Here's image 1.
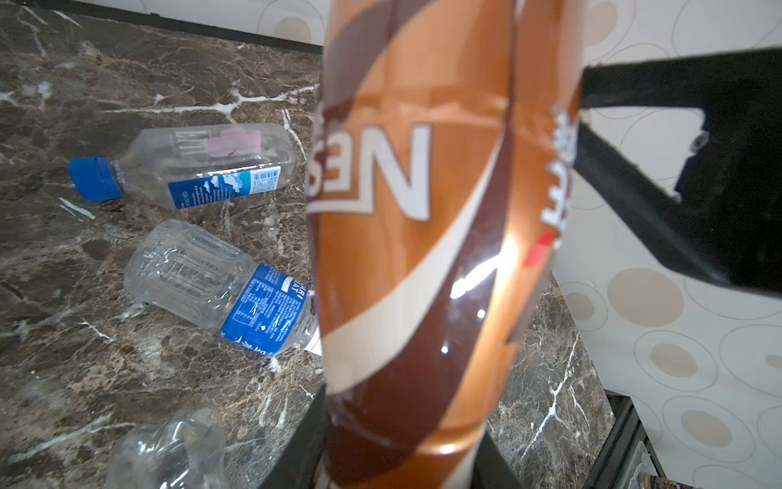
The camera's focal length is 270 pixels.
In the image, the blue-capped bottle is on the left.
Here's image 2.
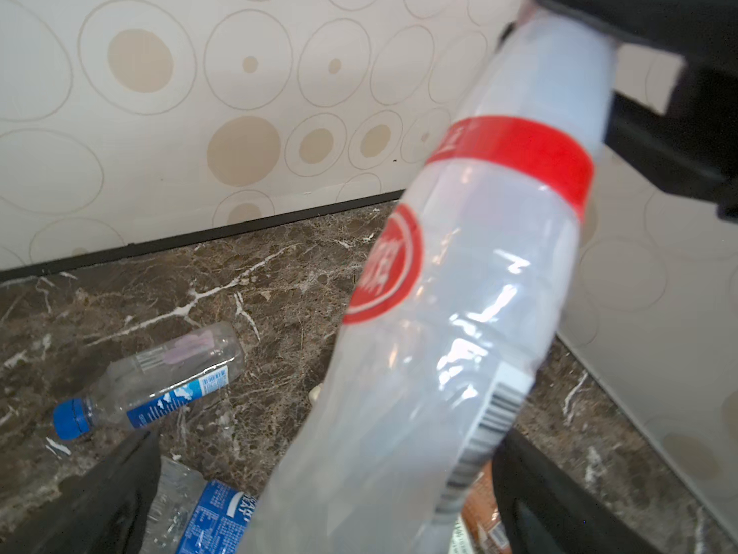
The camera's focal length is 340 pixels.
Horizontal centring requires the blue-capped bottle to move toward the right.
